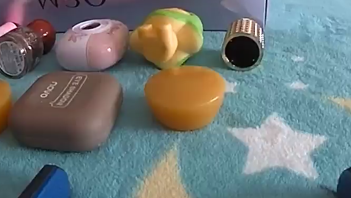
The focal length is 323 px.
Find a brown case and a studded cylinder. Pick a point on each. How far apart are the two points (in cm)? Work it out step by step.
Brown case: pixel (68, 109), depth ≈ 12.5 cm
Studded cylinder: pixel (244, 44), depth ≈ 19.3 cm
Offset across the image ≈ 8.8 cm
Depth offset = 19.3 − 12.5 = 6.8 cm
Straight-line distance = √(offset across the image² + depth offset²) = √(8.8² + 6.8²) = 11.1 cm
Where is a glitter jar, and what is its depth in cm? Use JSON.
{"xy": [21, 50], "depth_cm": 17.7}
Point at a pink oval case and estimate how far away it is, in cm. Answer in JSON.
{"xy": [92, 44], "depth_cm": 18.2}
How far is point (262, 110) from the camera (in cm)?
15.9
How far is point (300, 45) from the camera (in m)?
0.233
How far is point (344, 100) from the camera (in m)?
0.164
